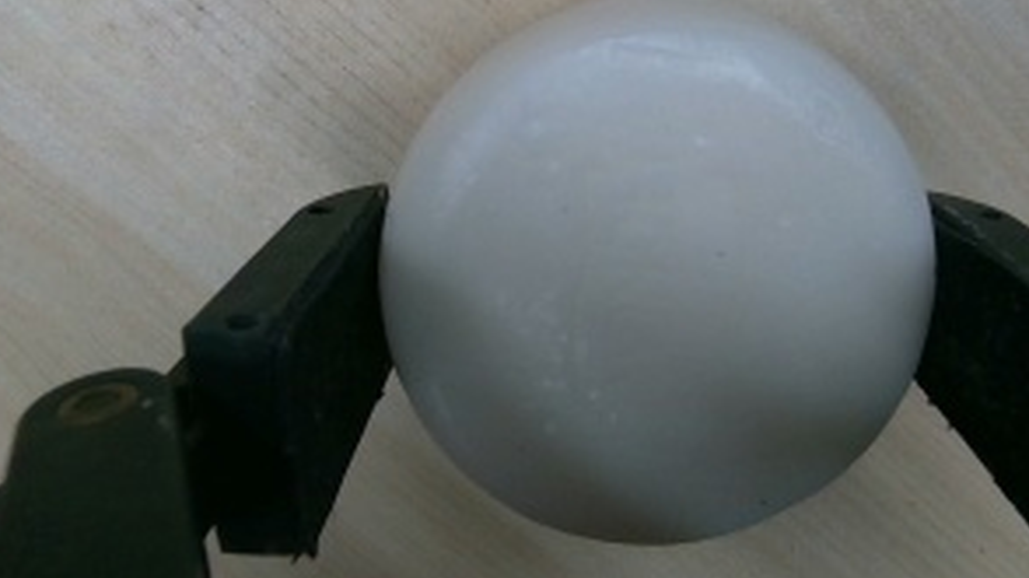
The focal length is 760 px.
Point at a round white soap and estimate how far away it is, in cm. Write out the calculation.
Position in the image: (659, 257)
Edges: (411, 391), (900, 146)
Span in pixels = sqrt((900 - 411)**2 + (391 - 146)**2) = 547 px
True span ~ 5.7 cm
Distance from the camera = focal length * true span / span in pixels = 760 * 5.7 / 547 = 7.9 cm
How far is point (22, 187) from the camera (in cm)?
11.4
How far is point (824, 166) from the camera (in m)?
0.073
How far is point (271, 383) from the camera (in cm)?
6.3
